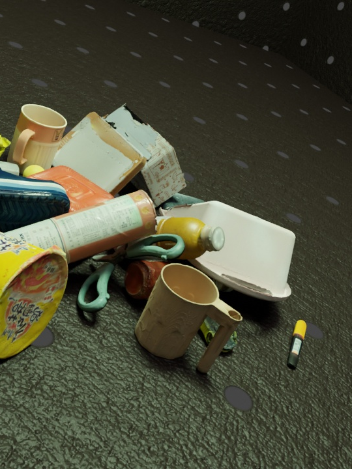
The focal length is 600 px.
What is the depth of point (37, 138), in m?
1.020
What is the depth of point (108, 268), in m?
0.836
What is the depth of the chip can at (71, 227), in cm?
82.7
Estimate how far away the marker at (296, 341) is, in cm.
95.6
